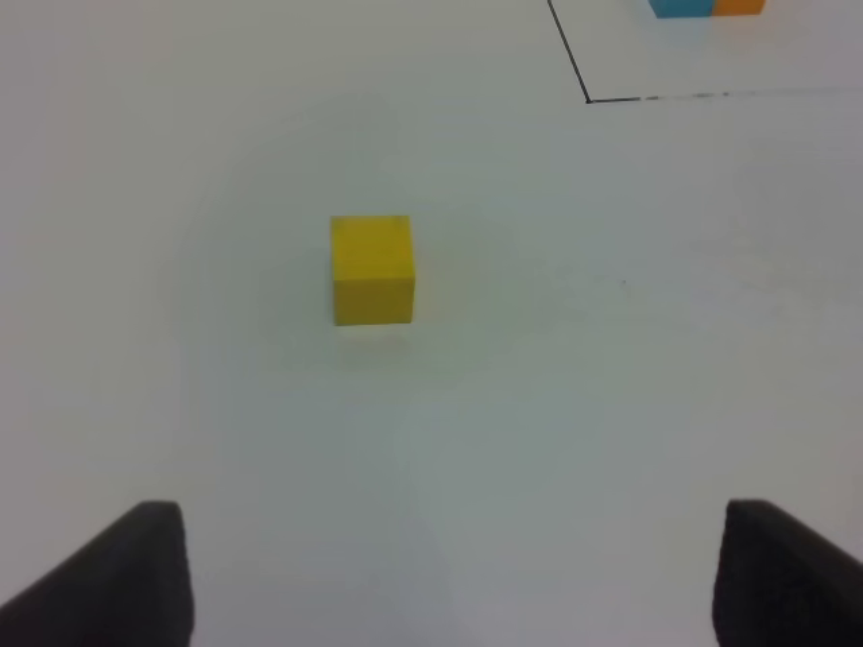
Input: How far to the side of the end effector does the yellow cube at (372, 252) lie?
Output: 33 mm left
Input: Along the line the hand is pointing, how far ahead of the fingertips does the yellow cube at (372, 252) lie?
Output: around 266 mm
